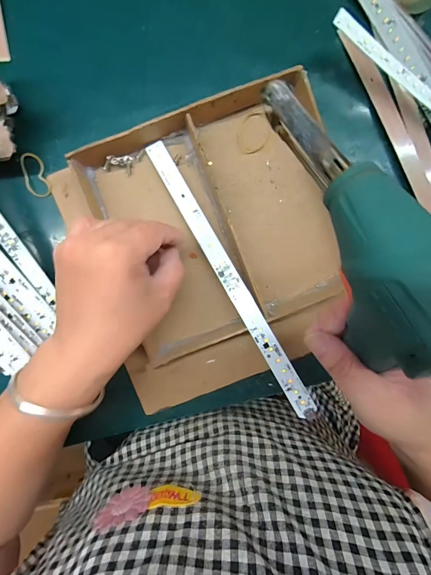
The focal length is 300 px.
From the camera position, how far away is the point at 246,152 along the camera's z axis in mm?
296

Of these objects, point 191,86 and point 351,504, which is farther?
point 191,86

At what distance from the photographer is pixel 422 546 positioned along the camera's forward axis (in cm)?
18.3

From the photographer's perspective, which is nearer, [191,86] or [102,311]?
[102,311]

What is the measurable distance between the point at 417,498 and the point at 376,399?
143mm

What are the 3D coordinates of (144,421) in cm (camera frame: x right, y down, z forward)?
(-7.5, 14.0, 31.3)

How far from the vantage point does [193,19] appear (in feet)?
1.066

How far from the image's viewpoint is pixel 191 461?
24.8 centimetres

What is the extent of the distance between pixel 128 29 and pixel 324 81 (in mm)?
209

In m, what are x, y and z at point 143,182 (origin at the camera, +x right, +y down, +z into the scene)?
(-0.071, -0.102, 0.292)

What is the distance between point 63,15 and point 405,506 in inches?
20.18

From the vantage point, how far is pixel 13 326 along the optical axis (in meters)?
0.280

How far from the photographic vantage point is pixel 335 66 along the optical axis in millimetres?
291

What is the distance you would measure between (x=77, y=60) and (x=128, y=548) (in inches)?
16.14

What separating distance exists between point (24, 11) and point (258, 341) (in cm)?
38.0

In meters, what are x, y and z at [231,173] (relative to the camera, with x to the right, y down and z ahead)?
(0.016, -0.114, 0.298)

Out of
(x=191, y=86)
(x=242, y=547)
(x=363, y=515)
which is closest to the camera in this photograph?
(x=242, y=547)

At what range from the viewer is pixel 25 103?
0.286 metres

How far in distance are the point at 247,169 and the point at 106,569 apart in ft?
1.043

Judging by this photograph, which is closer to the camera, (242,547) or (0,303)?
(242,547)

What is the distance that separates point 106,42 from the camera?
0.304 m

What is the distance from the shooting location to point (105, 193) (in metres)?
0.288

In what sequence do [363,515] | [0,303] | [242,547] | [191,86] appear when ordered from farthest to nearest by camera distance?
[191,86]
[0,303]
[363,515]
[242,547]
